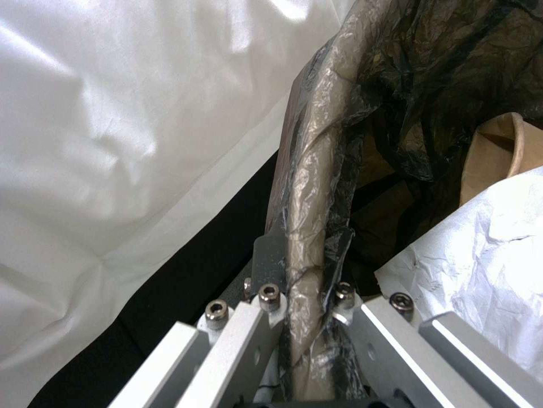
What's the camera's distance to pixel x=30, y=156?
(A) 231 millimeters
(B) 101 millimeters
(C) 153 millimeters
(A) 231 millimeters
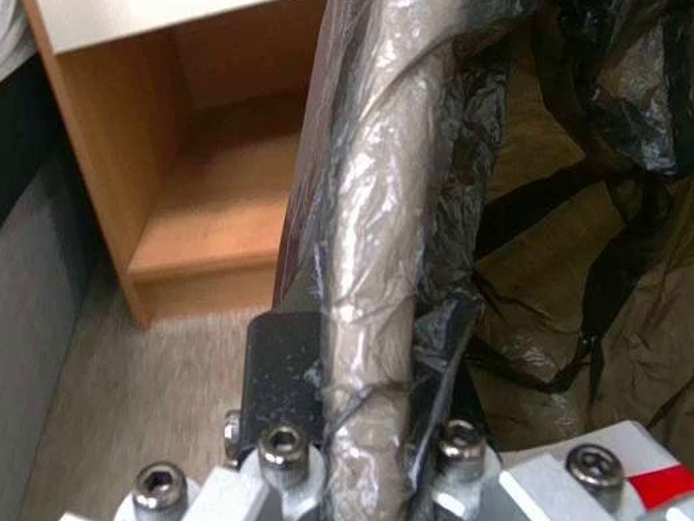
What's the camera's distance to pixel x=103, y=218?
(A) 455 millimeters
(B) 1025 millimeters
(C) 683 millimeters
(C) 683 millimeters
